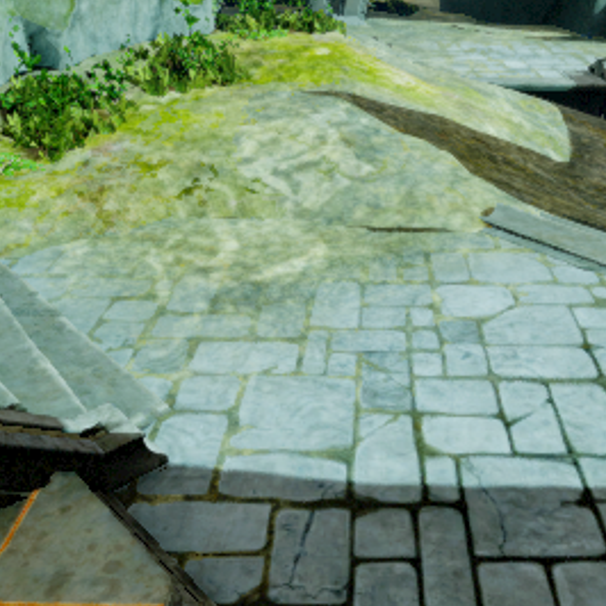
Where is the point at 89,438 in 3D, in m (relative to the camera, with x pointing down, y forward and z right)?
(0.87, 5.04, -1.37)

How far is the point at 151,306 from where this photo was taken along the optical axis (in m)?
7.08

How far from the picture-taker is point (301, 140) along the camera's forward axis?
10124mm

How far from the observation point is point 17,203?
880 cm

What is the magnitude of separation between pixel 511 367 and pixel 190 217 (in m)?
4.66

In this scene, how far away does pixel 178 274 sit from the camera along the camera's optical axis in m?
7.65

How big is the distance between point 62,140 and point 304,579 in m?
7.42

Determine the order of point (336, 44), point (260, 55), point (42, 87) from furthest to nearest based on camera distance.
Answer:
point (336, 44) > point (260, 55) > point (42, 87)

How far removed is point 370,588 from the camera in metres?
4.10

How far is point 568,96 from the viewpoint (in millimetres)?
16012

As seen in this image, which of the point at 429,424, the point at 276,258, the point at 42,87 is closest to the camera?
the point at 429,424

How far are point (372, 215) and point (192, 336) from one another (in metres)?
3.18

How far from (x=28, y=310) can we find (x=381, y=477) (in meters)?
3.76

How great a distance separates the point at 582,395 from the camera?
5.55 metres

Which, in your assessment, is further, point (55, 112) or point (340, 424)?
point (55, 112)

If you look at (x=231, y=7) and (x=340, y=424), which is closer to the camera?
(x=340, y=424)

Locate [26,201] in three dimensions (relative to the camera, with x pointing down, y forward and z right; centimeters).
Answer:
(-122, 885, -317)

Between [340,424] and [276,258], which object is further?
[276,258]

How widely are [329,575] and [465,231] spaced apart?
5.20 meters

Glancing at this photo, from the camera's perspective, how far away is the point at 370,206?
893 centimetres

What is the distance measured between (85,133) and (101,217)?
206 cm

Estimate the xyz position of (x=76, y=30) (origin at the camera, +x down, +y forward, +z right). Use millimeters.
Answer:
(-4554, 12327, -3694)

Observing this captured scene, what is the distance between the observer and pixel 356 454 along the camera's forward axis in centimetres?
509
